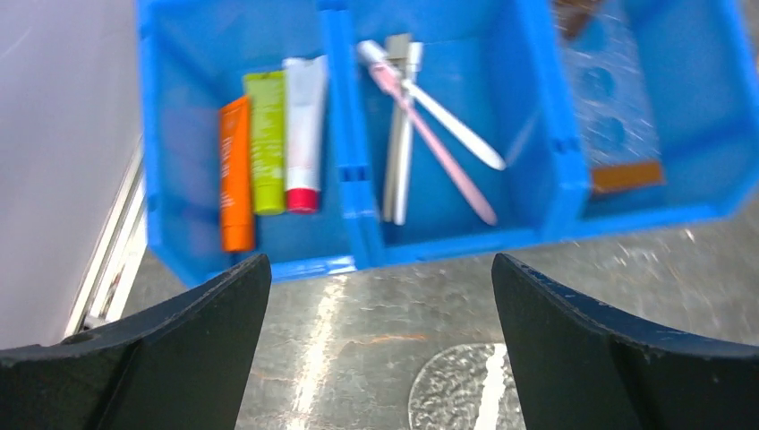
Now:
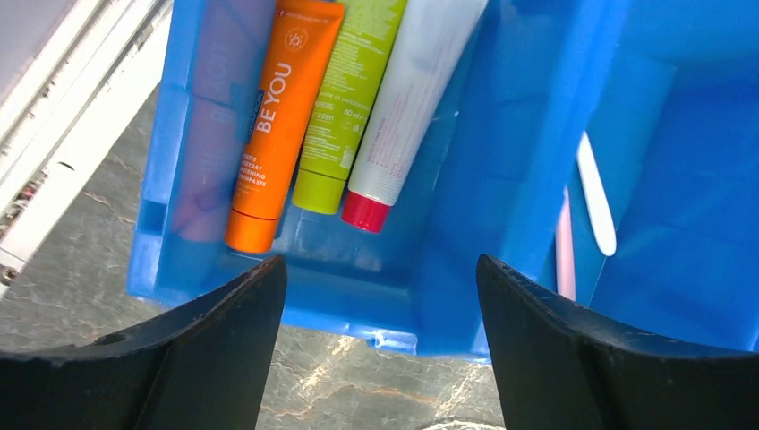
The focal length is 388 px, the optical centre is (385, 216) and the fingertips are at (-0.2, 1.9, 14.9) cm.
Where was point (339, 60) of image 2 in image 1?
[256, 123]
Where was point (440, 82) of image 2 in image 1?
[318, 108]
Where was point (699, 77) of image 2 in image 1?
[486, 35]
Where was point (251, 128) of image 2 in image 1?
[219, 179]
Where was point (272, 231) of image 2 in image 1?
[250, 234]
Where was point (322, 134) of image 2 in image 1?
[258, 164]
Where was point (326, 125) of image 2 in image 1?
[259, 158]
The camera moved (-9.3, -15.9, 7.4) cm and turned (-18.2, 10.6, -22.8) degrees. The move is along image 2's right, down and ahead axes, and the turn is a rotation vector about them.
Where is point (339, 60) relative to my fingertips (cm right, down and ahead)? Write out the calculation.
Match in image 1: (256, 123)
Lens distortion: small
Corrected for the turn = (256, 123) rotated by (18.2, -10.6, 22.8) degrees = (229, -110)
Disparity in y = -110 − 60 = -170 px
Pixels from centre = -110 − 216 = -326 px
Depth = (focal length × move down − pixels from centre × move ahead) / disparity = (388 × (-15.9) − (-326) × 7.4) / (-170) = (-6169.2 − (-2412.4)) / (-170) = -3756.8 / (-170) = 22.1 cm
Right of the camera = (x − centre x) × depth / focal length = (339 − 385) × 22.1 / 388 = -2.6 cm
Down from the camera = (y − centre y) × depth / focal length = (60 − 216) × 22.1 / 388 = -8.9 cm
Offset = (right, down, depth) − fingertips = (-2.6, -8.9, 22.1) − (-0.2, 1.9, 14.9) = (-2.4, -10.8, 7.2) cm
Between the fingers? no
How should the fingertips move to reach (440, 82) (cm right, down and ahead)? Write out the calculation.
Match in image 1: (318, 108)
Lens distortion: small
Corrected for the turn = (318, 108) rotated by (18.2, -10.6, 22.8) degrees = (310, -88)
Disparity in y = -88 − 82 = -170 px
Pixels from centre = -88 − 216 = -304 px
Depth = (focal length × move down − pixels from centre × move ahead) / disparity = (388 × (-15.9) − (-304) × 7.4) / (-170) = (-6169.2 − (-2249.6)) / (-170) = -3919.6 / (-170) = 23.1 cm
Right of the camera = (x − centre x) × depth / focal length = (440 − 385) × 23.1 / 388 = 3.3 cm
Down from the camera = (y − centre y) × depth / focal length = (82 − 216) × 23.1 / 388 = -8.0 cm
Offset = (right, down, depth) − fingertips = (3.3, -8.0, 23.1) − (-0.2, 1.9, 14.9) = (3.5, -9.9, 8.2) cm
Between the fingers? no
